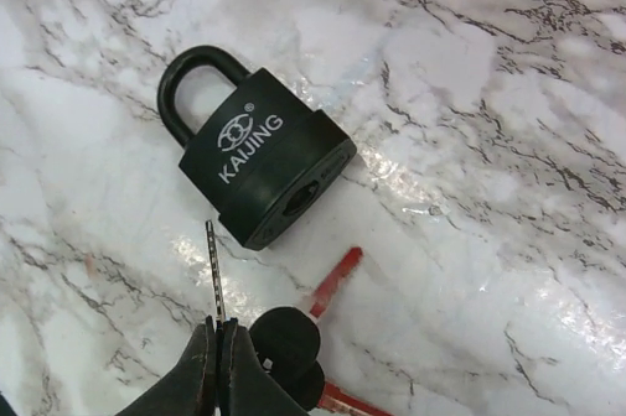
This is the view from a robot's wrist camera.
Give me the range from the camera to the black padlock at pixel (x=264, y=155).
~18.0 centimetres
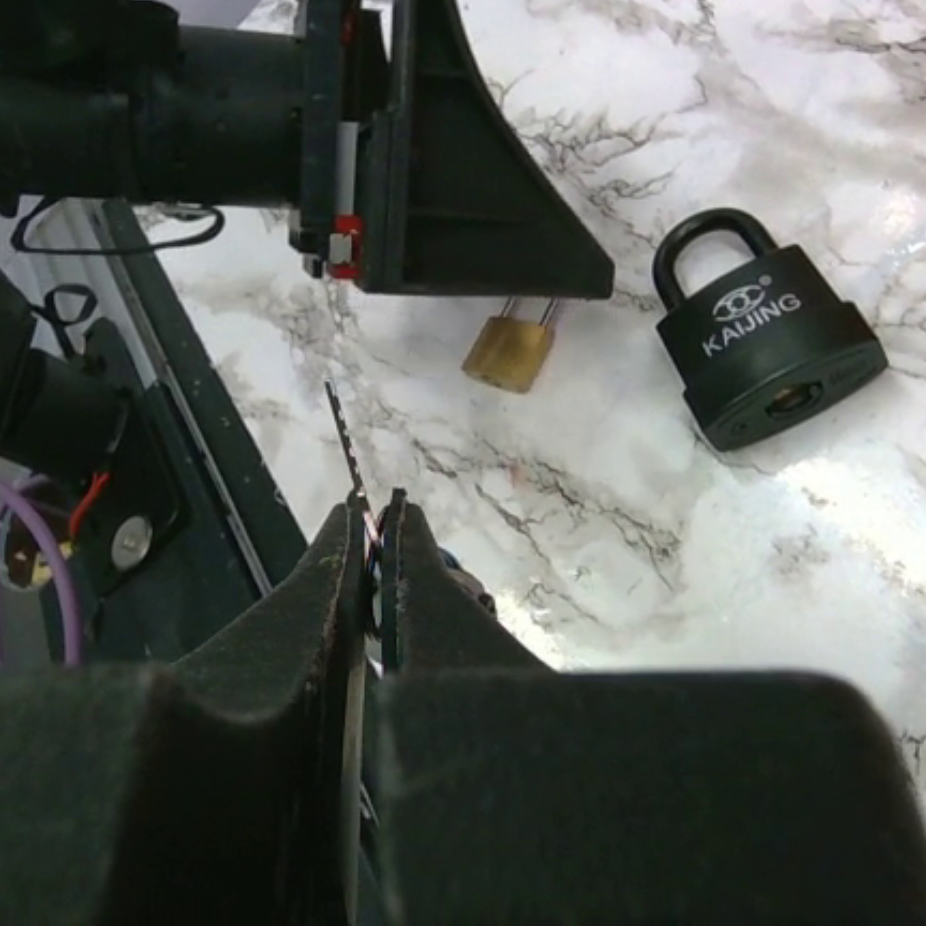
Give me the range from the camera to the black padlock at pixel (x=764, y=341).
~25.5 centimetres
